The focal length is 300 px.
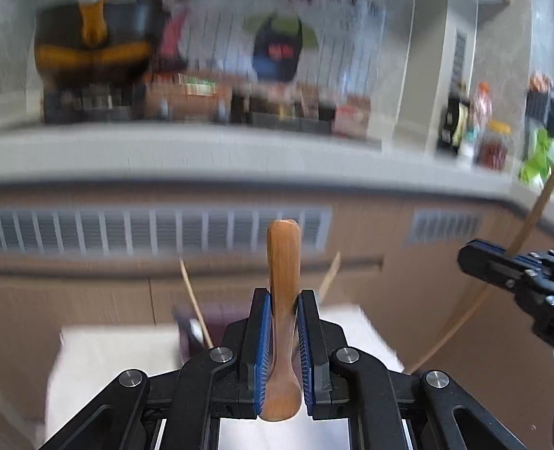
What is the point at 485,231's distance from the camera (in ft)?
2.222

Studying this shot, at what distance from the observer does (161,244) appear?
40.2cm

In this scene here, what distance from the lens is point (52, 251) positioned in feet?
1.134

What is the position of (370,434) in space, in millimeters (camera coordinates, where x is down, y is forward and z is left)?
(42, 46, -19)

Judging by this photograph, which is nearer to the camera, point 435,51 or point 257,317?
point 257,317

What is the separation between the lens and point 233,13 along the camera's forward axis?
732mm

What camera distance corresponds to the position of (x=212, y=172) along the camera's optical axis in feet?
1.174

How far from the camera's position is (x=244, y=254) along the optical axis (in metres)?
0.455

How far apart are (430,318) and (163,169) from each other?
0.808 meters

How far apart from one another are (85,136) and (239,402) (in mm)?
342

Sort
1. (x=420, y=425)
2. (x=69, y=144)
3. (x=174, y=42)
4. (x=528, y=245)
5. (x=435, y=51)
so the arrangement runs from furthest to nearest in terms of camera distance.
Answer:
(x=435, y=51)
(x=174, y=42)
(x=528, y=245)
(x=69, y=144)
(x=420, y=425)

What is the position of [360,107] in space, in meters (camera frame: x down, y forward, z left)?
(-0.438, 1.010, -0.310)

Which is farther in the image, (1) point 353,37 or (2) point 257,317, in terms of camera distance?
(1) point 353,37

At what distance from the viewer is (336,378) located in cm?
7.1

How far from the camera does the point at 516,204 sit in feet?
1.963

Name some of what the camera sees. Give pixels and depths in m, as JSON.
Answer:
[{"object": "pot", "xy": [86, 53], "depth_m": 0.367}, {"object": "white cloth", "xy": [113, 355], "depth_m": 0.378}, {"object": "wooden spoon", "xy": [282, 264], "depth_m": 0.108}, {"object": "grey counter", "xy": [185, 154], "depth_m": 0.337}, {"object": "purple utensil holder", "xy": [190, 334], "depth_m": 0.337}]

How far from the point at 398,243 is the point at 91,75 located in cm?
67.9

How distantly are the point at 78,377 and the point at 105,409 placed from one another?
1.352 ft
